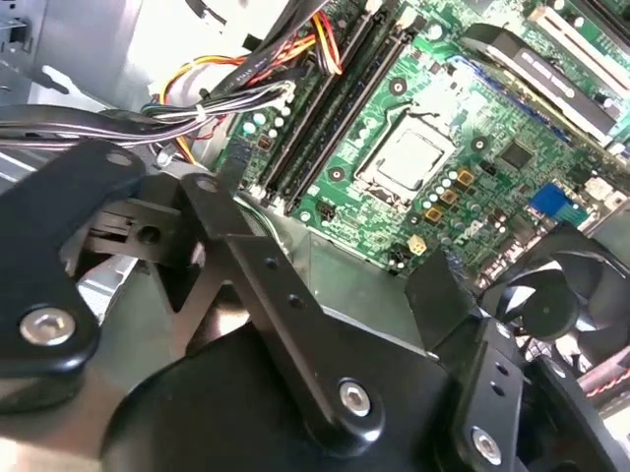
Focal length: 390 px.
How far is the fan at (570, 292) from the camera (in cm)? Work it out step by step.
Real size: about 6.6 cm
Edges: (541, 340), (600, 246)
Apparent size = sqrt((600 - 541)^2 + (340 - 246)^2) = 111 px
Depth = focal length * real size / apparent size = 390 * 6.6 / 111 = 23.2 cm
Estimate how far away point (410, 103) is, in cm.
26.2
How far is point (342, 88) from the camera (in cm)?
25.4
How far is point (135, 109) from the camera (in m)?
0.28
